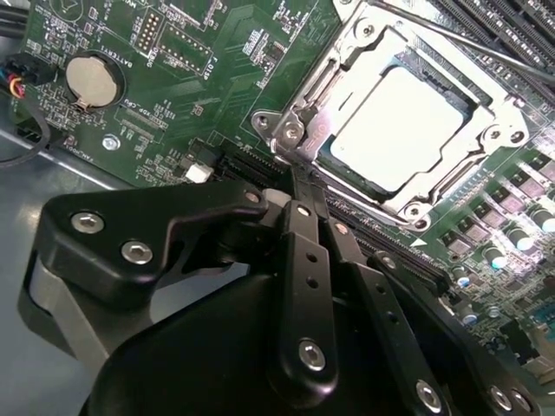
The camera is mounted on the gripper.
### Checking: how far is the spot at pixel (399, 224) from my camera right now?
about 0.170 metres

### Checking: how far is the spot at pixel (153, 33) from my camera right now?
about 0.131 metres

### Checking: how far is the silvery cpu cover @ (347, 39) from my camera right now?
about 0.124 metres

### Checking: how far is the spot at pixel (368, 130) from my camera right now?
about 0.140 metres

